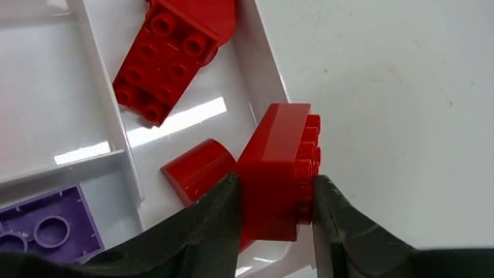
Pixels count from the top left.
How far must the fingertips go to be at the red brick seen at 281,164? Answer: around 17 millimetres
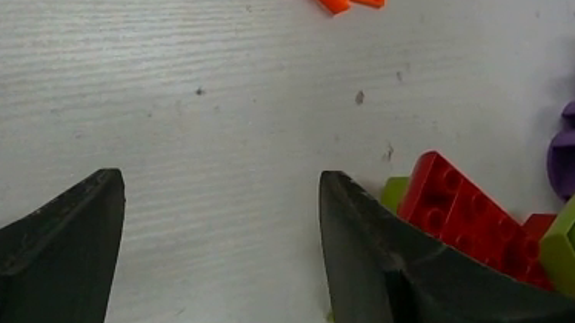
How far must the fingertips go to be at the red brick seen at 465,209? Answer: around 101 millimetres
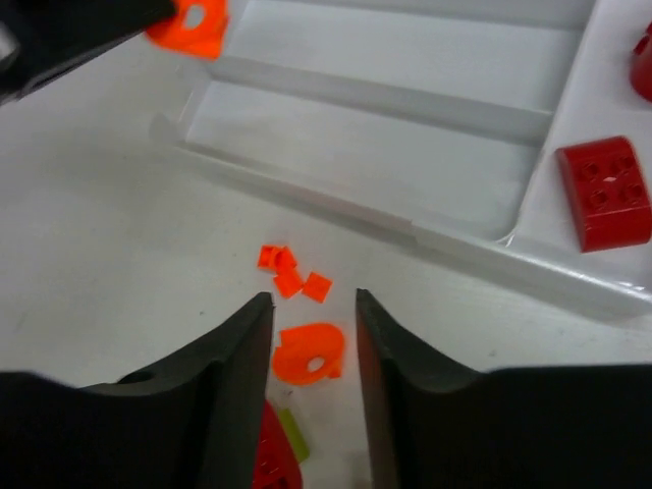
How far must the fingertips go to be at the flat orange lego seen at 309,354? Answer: around 115 millimetres
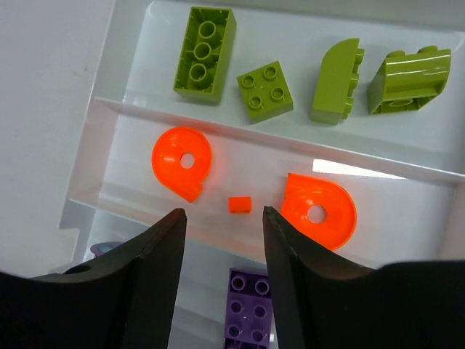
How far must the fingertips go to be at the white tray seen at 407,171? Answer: around 123 millimetres
